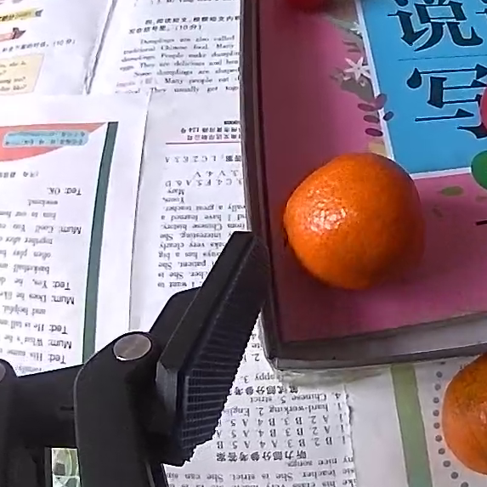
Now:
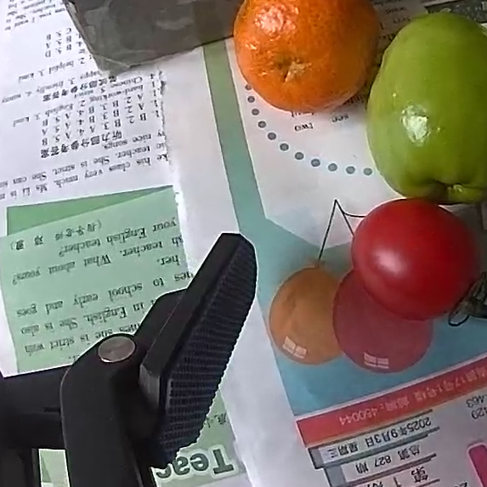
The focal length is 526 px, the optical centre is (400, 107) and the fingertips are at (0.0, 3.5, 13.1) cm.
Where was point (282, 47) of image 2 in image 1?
out of view
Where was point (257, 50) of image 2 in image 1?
[470, 435]
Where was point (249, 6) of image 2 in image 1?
[466, 390]
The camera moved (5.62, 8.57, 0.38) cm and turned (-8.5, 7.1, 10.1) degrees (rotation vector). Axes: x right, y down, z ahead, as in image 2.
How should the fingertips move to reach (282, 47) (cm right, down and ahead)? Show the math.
In image 1: out of view, so can't triangulate
Estimated depth ≈ 13.2 cm
Right of the camera = (x − centre x) × depth / focal length = (282 − 400) × 13.2 / 526 = -3.0 cm
Down from the camera = (y − centre y) × depth / focal length = (47 − 107) × 13.2 / 526 = -1.5 cm
Offset = (right, down, depth) − fingertips = (-3.0, -1.5, 13.2) − (0.0, 3.5, 13.1) = (-3.0, -5.0, 0.1) cm
Would the fingertips close on that exact spot? no
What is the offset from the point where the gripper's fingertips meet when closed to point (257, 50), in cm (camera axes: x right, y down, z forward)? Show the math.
In image 1: (470, 435)
Lens distortion: too large to triangulate
Estimated depth ≈ 13.3 cm
Right of the camera = (x − centre x) × depth / focal length = (257 − 400) × 13.3 / 526 = -3.6 cm
Down from the camera = (y − centre y) × depth / focal length = (50 − 107) × 13.3 / 526 = -1.4 cm
Offset = (right, down, depth) − fingertips = (-3.6, -1.4, 13.3) − (0.0, 3.5, 13.1) = (-3.6, -4.9, 0.2) cm
Would the fingertips close on that exact spot? no
